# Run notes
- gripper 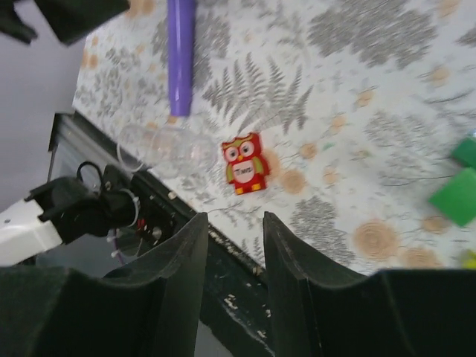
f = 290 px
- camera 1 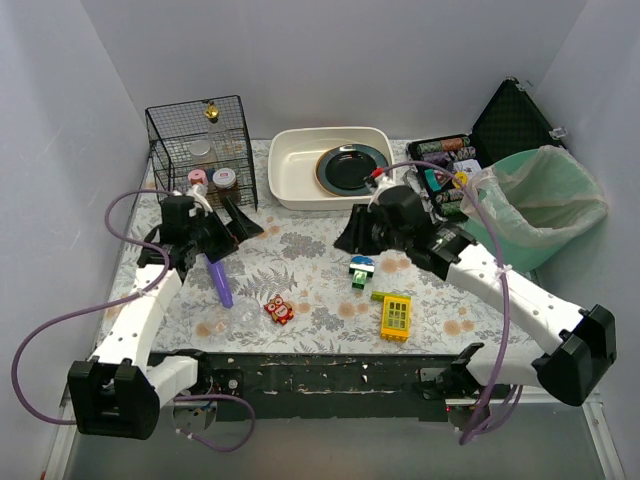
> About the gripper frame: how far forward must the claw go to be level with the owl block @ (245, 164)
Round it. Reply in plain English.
The remaining forward travel before the fingers are even with the owl block @ (245, 164) is 16 cm.
